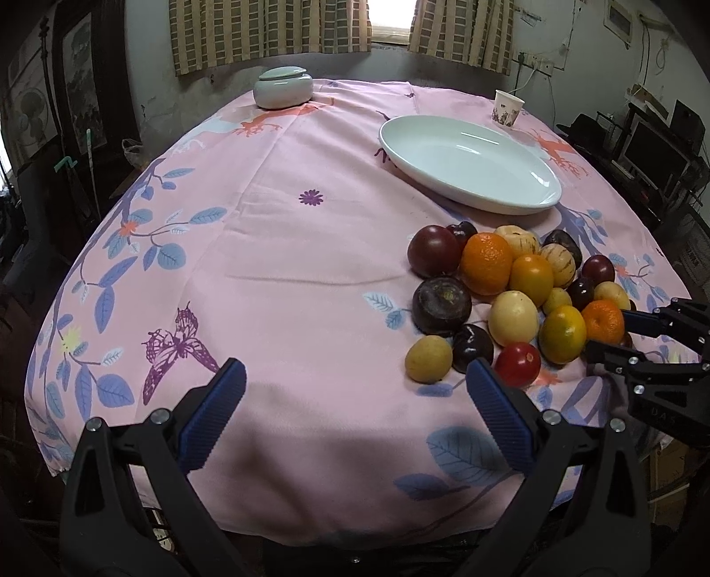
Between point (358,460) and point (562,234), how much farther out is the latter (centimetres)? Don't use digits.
eleven centimetres
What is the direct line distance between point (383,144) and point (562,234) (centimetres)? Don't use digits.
twenty-two centimetres
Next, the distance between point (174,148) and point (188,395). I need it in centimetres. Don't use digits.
forty-six centimetres
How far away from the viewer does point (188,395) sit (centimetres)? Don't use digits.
eight centimetres
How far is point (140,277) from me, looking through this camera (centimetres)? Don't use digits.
nineteen centimetres
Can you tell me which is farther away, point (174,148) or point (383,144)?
point (174,148)
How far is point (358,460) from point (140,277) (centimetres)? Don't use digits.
twenty-three centimetres
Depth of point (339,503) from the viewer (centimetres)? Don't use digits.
ten centimetres
